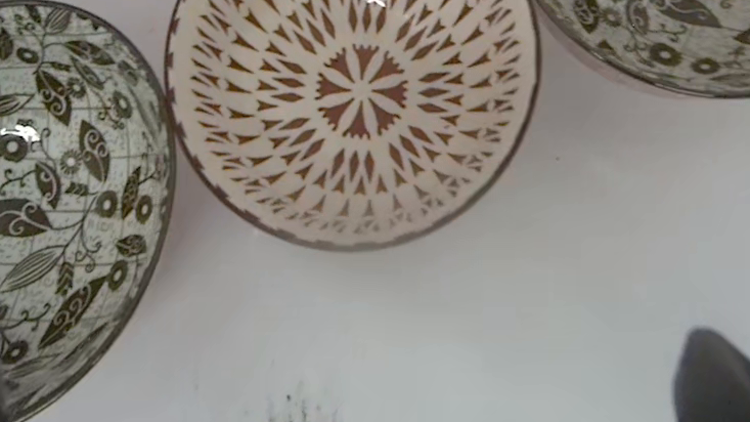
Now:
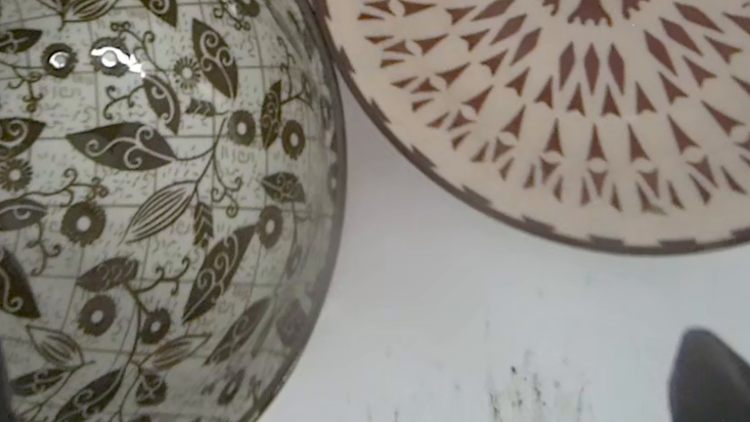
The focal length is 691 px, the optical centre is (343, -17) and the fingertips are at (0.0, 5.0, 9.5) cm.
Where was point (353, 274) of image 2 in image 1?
[153, 324]
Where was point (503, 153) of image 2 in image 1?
[288, 210]
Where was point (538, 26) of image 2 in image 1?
[323, 137]
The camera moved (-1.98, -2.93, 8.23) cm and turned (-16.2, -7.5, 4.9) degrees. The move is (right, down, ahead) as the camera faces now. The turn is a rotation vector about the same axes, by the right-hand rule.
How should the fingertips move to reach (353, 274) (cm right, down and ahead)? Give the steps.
In image 1: (153, 324)
Lens distortion: small
Corrected for the turn = (153, 324) rotated by (16.2, 7.5, -4.9) degrees = (279, 110)
Disparity in y = 110 - 274 = -164 px
Pixels from centre = 110 - (-17) = 127 px
Depth = (focal length * move down - pixels from centre * move ahead) / disparity = (691 * (-2.93) - 127 * 8.23) / (-164) = (-2024.63 - 1045.21) / (-164) = -3069.84 / (-164) = 18.7 cm
Right of the camera ~ 0.3 cm
Down from the camera ~ 7.4 cm
From the fingertips = (right, down, depth) - fingertips = (0.3, 7.4, 18.7) - (0.0, 5.0, 9.5) = (0.3, 2.4, 9.2) cm
Would closing now pinch that exact spot? no
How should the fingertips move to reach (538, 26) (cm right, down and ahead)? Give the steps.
In image 1: (323, 137)
Lens distortion: small
Corrected for the turn = (323, 137) rotated by (16.2, 7.5, -4.9) degrees = (418, -63)
Disparity in x = 418 - 538 = -120 px
Pixels from centre = 418 - 343 = 75 px
Depth = (focal length * move right - pixels from centre * move ahead) / disparity = (691 * (-1.98) - 75 * 8.23) / (-120) = (-1368.18 - 617.25) / (-120) = -1985.43 / (-120) = 16.5 cm
Right of the camera = (x - centre x) * depth / focal length = (538 - 343) * 16.5 / 691 = 4.7 cm
Down from the camera = (y - centre y) * depth / focal length = (26 - (-17)) * 16.5 / 691 = 1.0 cm
From the fingertips = (right, down, depth) - fingertips = (4.7, 1.0, 16.5) - (0.0, 5.0, 9.5) = (4.7, -4.0, 7.0) cm
Would closing now pinch that exact spot? no
